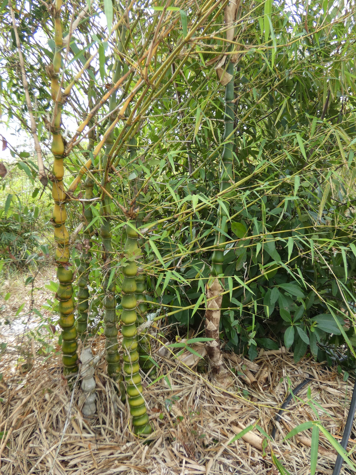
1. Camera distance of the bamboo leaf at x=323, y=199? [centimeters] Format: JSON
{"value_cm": 122.1}
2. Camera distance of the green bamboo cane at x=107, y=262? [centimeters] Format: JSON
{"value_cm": 118.3}
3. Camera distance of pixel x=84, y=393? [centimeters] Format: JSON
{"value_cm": 127.0}
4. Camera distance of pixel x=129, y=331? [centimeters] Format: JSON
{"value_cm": 116.4}
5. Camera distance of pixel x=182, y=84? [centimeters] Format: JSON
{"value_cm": 148.0}
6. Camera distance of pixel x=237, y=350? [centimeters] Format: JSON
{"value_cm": 163.8}
